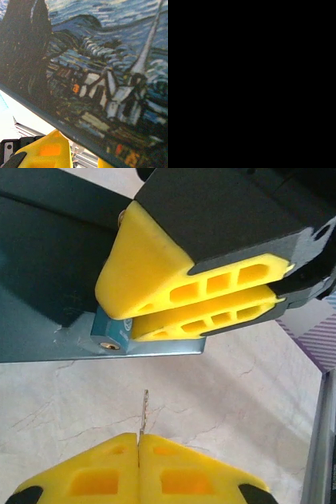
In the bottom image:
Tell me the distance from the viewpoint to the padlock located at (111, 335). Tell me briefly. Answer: 11.7 centimetres.
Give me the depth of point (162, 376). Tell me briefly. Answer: Maybe 30.0 centimetres.
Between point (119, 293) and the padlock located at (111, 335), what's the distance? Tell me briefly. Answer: Close to 1.7 centimetres.
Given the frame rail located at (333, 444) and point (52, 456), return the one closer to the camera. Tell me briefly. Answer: Point (52, 456), by the look of it.
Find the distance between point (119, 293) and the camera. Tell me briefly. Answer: The depth is 10.9 centimetres.
